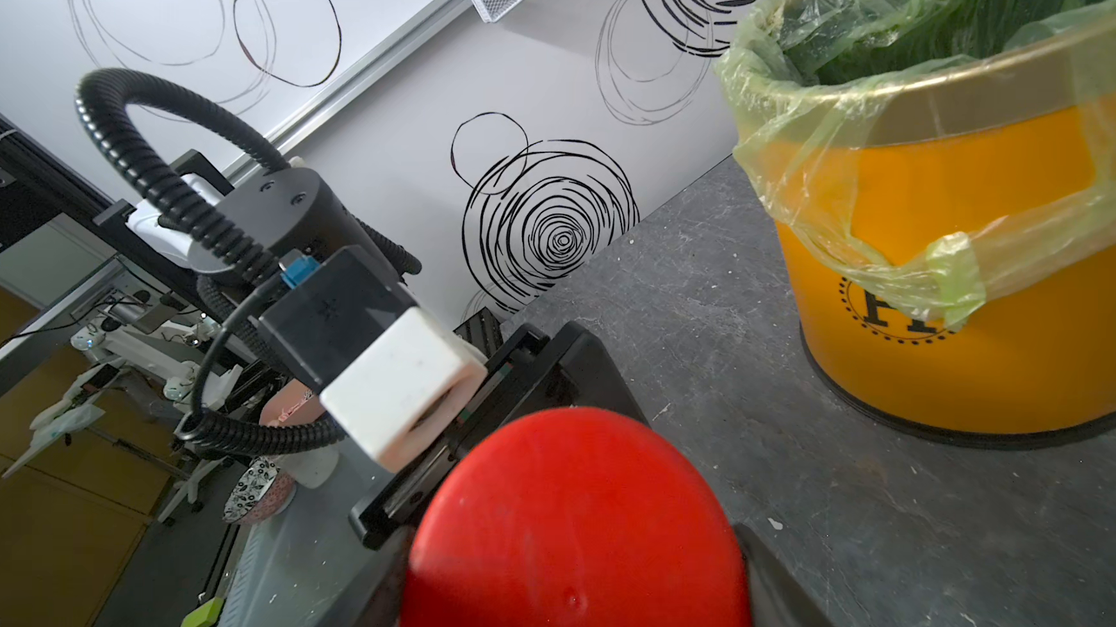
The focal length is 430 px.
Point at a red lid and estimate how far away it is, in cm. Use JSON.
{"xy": [574, 580], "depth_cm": 7.1}
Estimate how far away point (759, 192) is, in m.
0.265
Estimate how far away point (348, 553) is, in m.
0.558
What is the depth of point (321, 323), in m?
0.117
